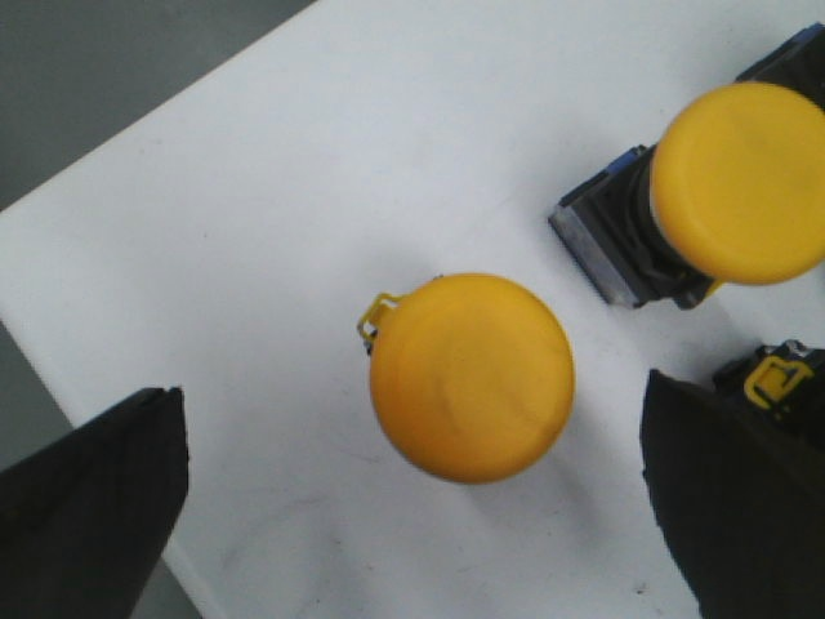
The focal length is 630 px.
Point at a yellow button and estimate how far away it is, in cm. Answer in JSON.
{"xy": [737, 174], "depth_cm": 11.7}
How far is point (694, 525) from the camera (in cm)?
8.7
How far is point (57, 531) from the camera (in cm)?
6.6
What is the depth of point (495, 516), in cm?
18.4
